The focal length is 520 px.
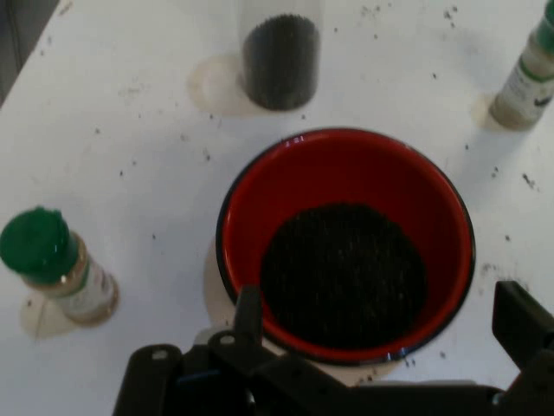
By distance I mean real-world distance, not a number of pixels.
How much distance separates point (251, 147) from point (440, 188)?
0.157 meters

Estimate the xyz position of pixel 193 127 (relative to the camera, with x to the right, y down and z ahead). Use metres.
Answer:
(-0.069, -0.067, 0.433)

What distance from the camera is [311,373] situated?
0.364 ft

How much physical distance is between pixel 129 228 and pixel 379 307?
0.635ft

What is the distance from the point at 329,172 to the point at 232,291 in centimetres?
11.7

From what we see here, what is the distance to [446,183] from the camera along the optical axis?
332mm

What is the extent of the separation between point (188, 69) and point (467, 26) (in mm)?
253

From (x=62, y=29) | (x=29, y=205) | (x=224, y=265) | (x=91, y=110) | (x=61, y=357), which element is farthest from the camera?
(x=62, y=29)

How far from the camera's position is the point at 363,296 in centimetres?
32.6

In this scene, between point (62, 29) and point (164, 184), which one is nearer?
point (164, 184)

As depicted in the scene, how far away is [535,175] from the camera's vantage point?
403mm

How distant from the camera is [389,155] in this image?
351mm

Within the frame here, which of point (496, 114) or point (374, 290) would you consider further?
point (496, 114)

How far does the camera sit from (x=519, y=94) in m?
0.396

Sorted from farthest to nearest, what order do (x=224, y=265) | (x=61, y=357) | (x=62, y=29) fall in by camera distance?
1. (x=62, y=29)
2. (x=61, y=357)
3. (x=224, y=265)

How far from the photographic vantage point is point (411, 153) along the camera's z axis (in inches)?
13.54

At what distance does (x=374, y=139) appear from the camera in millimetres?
350

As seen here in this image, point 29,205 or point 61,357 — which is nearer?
point 61,357

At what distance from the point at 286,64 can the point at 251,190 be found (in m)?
0.108

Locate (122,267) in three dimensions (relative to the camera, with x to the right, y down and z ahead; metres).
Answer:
(-0.112, 0.042, 0.380)

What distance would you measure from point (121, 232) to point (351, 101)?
0.702 ft

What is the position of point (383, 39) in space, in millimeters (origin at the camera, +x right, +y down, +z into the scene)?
(96, -151, 471)

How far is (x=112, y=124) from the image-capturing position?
43.7cm
